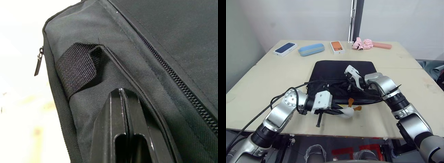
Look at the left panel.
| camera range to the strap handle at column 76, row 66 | 0.11 m. |
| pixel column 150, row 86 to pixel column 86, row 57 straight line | 0.06 m. |
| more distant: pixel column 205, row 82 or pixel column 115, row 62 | Pixel column 115, row 62. |
